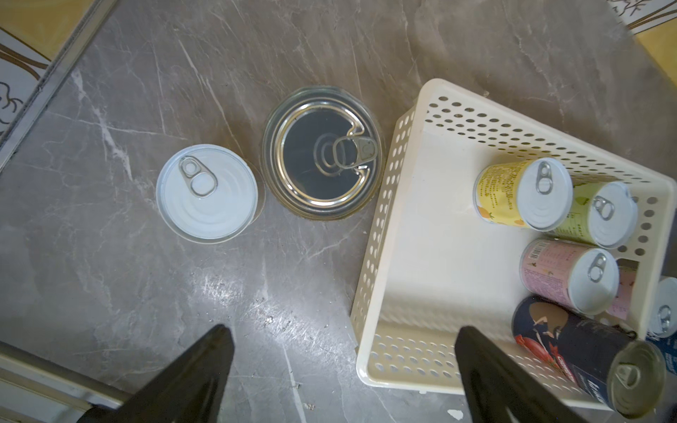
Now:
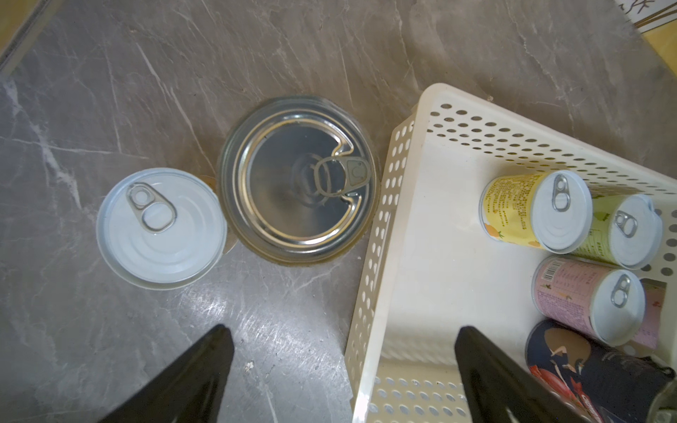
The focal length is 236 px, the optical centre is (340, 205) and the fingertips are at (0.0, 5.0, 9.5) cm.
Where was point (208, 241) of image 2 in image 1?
[242, 206]
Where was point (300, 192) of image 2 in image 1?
[321, 164]
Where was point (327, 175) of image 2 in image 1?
[342, 150]
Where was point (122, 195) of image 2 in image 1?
[176, 165]
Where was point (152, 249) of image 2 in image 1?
[198, 211]
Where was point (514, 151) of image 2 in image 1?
[504, 140]
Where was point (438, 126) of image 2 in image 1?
[437, 116]
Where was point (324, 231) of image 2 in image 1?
[339, 195]
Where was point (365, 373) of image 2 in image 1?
[365, 334]
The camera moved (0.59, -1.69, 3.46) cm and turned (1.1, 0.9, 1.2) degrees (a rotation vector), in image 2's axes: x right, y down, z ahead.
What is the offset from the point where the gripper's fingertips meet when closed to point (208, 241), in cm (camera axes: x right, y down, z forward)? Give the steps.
Same point in image 1: (242, 206)
Lens distortion: small
With the camera's turn undone = (242, 206) rotated by (-1.1, -0.9, -1.2) degrees = (238, 213)
Parallax in x = 238 - 208 = 30 px
Pixels from centre = 238 - 340 = -102 px
Depth = (focal length * move right - pixels from centre * move ahead) / parallax = (236 * 0.59 - (-102) * 3.46) / 30 = (139.24 - (-352.92)) / 30 = 492.16 / 30 = 16.4 cm
Right of the camera = (x - centre x) * depth / focal length = (208 - 340) * 16.4 / 236 = -9.2 cm
Down from the camera = (y - centre y) * depth / focal length = (241 - 205) * 16.4 / 236 = 2.5 cm
Offset = (right, down, depth) - fingertips = (-9.2, 2.5, 16.4) - (0.0, 5.0, 9.5) = (-9.2, -2.5, 6.9) cm
Between the fingers? no
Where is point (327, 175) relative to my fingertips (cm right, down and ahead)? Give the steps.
Same point in image 1: (342, 150)
Lens distortion: small, but non-square pixels can throw off triangulation
Depth ≈ 13.1 cm
Right of the camera = (x - centre x) * depth / focal length = (327 - 340) * 13.1 / 236 = -0.7 cm
Down from the camera = (y - centre y) * depth / focal length = (175 - 205) * 13.1 / 236 = -1.7 cm
Offset = (right, down, depth) - fingertips = (-0.7, -1.7, 13.1) - (0.0, 5.0, 9.5) = (-0.7, -6.7, 3.6) cm
Between the fingers? no
